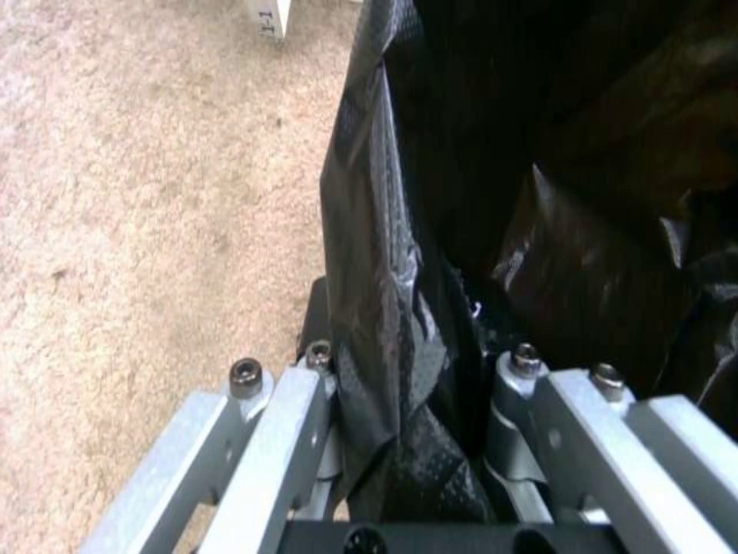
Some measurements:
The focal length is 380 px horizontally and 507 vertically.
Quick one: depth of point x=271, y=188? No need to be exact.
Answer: 33 cm
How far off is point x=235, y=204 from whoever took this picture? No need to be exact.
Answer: 33 cm
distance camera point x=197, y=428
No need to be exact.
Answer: 8 cm
